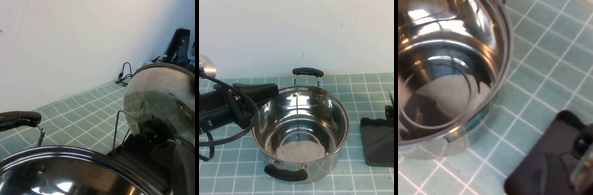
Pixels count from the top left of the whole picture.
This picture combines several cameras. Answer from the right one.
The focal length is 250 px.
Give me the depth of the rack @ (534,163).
34.7 cm
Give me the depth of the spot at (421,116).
37.6 cm
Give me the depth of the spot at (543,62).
41.2 cm
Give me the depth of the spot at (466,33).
37.5 cm
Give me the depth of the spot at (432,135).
22.8 cm
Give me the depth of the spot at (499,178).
33.8 cm
